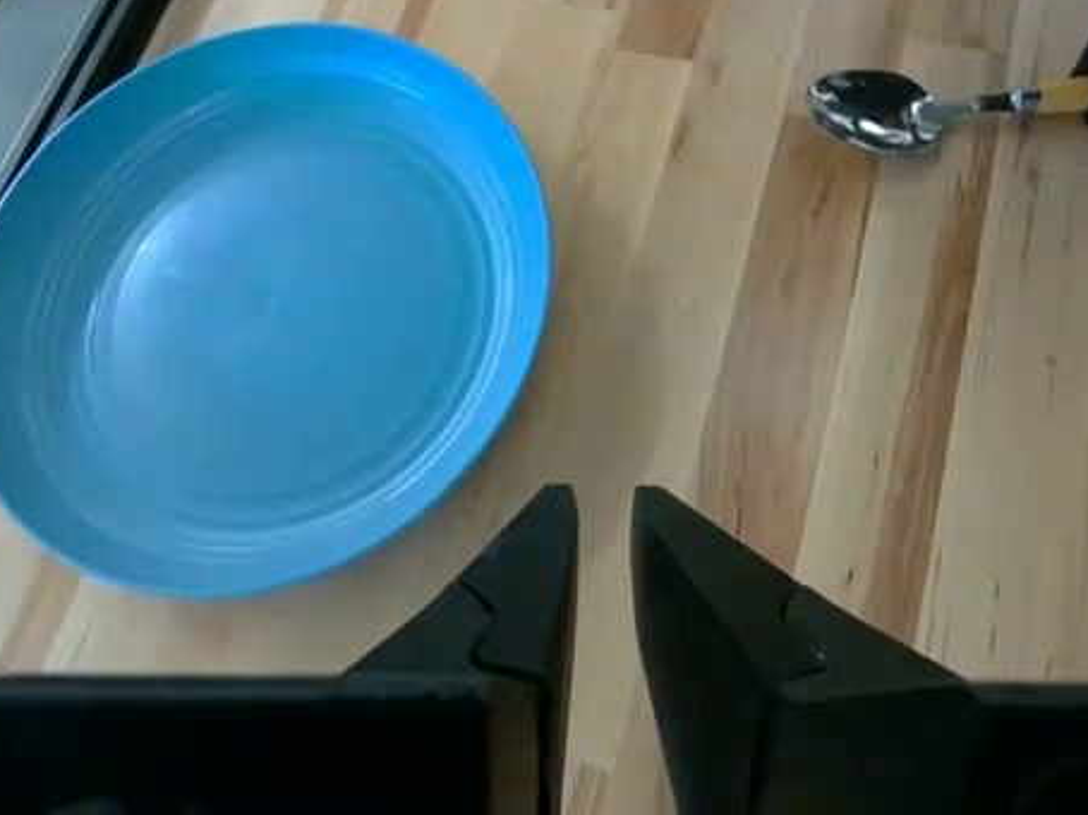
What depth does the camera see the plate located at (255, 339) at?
Estimated at 33.0 centimetres.
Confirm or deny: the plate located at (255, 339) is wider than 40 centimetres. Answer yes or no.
No.
